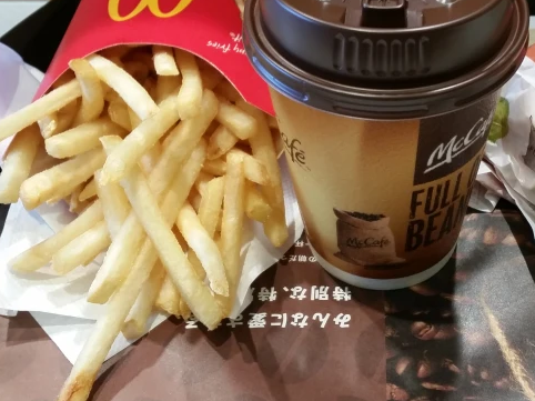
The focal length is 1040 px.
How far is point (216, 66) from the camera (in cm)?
40.3
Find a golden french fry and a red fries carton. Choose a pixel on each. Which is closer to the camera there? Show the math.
Golden french fry: at (103, 336), depth ≈ 35.7 cm
Red fries carton: at (168, 16), depth ≈ 41.4 cm
Compare the depths: 35.7 < 41.4
Closer: golden french fry
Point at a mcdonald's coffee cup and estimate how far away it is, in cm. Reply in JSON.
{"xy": [386, 83], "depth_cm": 32.0}
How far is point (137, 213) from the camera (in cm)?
36.4
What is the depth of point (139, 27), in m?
0.409
